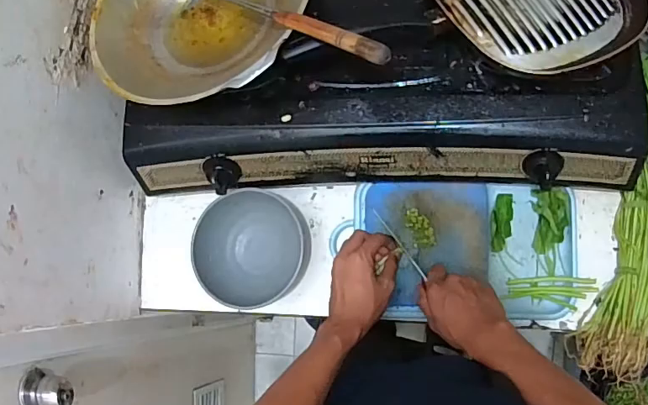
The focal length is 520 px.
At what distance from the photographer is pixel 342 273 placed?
624 millimetres

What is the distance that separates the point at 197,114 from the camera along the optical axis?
0.670 m

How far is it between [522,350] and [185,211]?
552 millimetres

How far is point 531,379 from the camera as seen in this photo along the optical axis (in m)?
0.464

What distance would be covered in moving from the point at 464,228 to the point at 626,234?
237 mm

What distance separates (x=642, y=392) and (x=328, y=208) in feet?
2.724

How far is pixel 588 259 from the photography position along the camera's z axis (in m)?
0.671

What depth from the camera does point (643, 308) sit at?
62.4cm

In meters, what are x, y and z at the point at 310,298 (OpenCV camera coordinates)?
(-0.019, 0.136, 0.728)

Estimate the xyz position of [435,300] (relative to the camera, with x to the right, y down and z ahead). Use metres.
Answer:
(0.132, 0.115, 0.597)

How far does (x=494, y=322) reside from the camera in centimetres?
54.4

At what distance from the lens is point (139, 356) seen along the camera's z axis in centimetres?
90.7

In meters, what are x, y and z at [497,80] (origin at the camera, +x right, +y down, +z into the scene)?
(0.211, -0.162, 0.616)

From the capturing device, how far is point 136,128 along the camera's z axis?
698mm

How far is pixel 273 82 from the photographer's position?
26.00 inches
